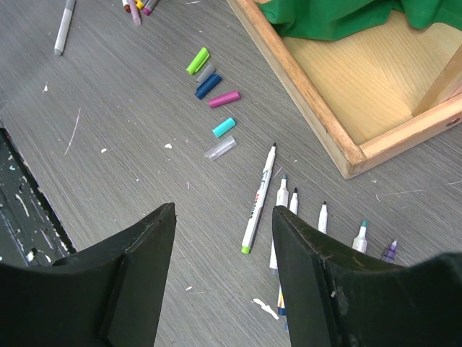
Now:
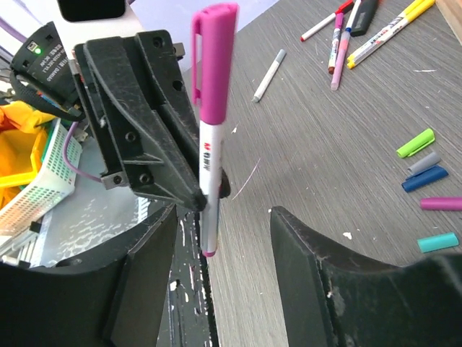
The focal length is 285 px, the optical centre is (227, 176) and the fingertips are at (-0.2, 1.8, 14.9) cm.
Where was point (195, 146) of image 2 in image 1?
out of view
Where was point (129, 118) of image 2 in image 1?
out of view
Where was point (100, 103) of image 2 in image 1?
out of view
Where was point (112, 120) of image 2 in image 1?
out of view
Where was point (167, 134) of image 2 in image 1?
out of view
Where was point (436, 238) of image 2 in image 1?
[222, 124]
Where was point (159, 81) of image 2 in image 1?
out of view
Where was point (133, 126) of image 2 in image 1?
out of view
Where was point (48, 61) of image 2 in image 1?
out of view
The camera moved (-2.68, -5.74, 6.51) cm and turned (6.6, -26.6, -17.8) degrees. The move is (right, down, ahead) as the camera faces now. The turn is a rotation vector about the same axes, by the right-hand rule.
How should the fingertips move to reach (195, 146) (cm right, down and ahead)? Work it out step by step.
Match in image 1: out of view, so can't triangulate
Depth ~ 15.6 cm
Right of the camera = (x - centre x) * depth / focal length = (195 - 227) * 15.6 / 285 = -1.8 cm
Down from the camera = (y - centre y) * depth / focal length = (146 - 176) * 15.6 / 285 = -1.6 cm
From the fingertips = (right, down, depth) - fingertips = (-1.8, -1.6, 15.6) - (-0.2, 1.8, 14.9) = (-1.6, -3.4, 0.7) cm
Between the fingers? no
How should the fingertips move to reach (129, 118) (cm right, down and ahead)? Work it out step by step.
Match in image 1: out of view, so can't triangulate
Depth ~ 15.9 cm
Right of the camera = (x - centre x) * depth / focal length = (129 - 227) * 15.9 / 285 = -5.5 cm
Down from the camera = (y - centre y) * depth / focal length = (118 - 176) * 15.9 / 285 = -3.2 cm
From the fingertips = (right, down, depth) - fingertips = (-5.5, -3.2, 15.9) - (-0.2, 1.8, 14.9) = (-5.3, -5.0, 1.0) cm
Between the fingers? no
